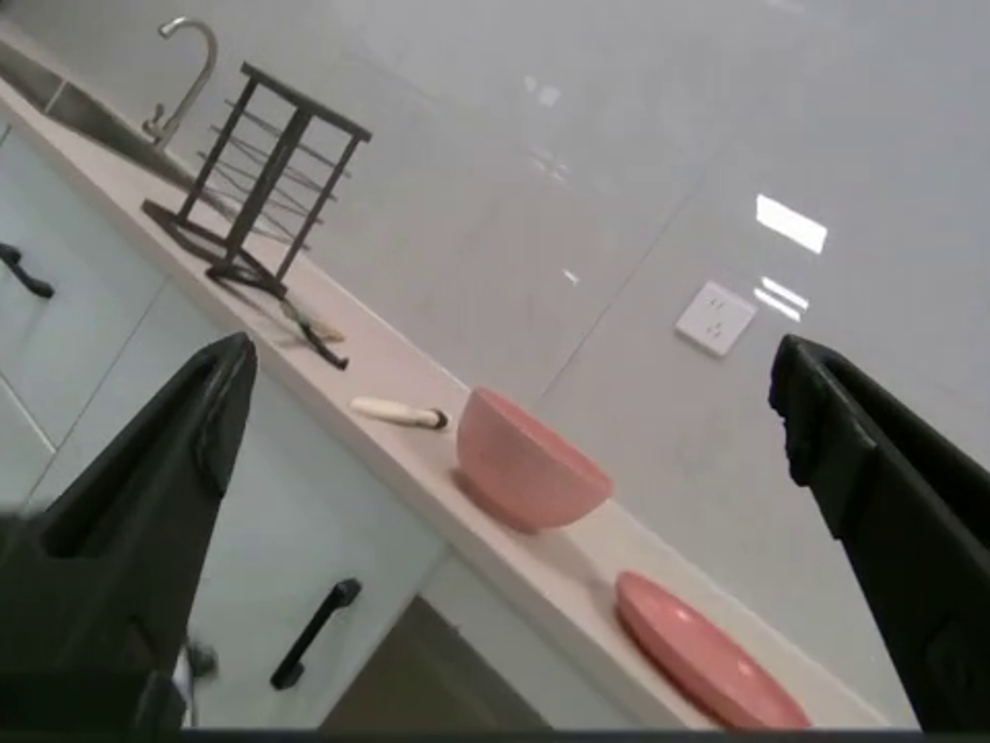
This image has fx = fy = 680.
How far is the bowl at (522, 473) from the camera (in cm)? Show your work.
Physical size ≈ 11.9 cm
Opposite edges: (459, 429), (583, 515)
Size in the image = sqrt((583 - 459)^2 + (515 - 429)^2) = 151 px
Distance = focal length * physical size / size in the image = 680 * 11.9 / 151 = 53.6 cm
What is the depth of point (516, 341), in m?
1.15
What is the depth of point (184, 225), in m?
0.78
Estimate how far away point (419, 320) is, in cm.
123.4
